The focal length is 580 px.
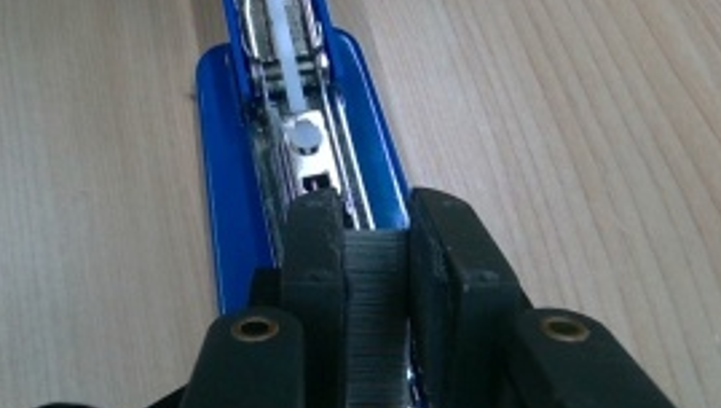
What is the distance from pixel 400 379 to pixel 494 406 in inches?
0.81

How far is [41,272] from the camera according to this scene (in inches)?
5.86

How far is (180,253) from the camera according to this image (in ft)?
0.505

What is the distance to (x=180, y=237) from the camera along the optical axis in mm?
155

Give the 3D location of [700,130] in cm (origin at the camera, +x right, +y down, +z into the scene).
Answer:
(10.3, -2.2, 18.2)

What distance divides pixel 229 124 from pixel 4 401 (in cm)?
8.9

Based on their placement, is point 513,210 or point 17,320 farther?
point 513,210

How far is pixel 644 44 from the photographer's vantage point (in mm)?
191

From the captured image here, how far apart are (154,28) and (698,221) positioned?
171 millimetres

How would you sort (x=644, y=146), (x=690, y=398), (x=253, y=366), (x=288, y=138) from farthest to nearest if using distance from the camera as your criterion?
(x=644, y=146)
(x=690, y=398)
(x=288, y=138)
(x=253, y=366)

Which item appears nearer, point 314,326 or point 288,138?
point 314,326

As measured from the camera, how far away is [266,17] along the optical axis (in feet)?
0.482

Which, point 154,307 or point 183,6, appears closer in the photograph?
point 154,307

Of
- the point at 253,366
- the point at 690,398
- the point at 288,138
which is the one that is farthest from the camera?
the point at 690,398

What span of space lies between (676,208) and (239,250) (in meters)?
0.125

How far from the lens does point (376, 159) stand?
0.158 m

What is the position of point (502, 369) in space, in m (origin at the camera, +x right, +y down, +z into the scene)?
(0.018, 0.021, 0.076)

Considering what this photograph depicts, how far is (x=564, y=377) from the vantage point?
0.208 ft

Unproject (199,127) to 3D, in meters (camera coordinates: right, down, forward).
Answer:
(-0.047, -0.022, 0.166)

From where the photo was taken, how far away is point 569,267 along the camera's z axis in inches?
6.45

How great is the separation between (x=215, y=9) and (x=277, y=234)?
0.087 meters

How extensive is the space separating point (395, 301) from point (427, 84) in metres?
0.099

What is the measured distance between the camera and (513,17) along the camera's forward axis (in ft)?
0.620
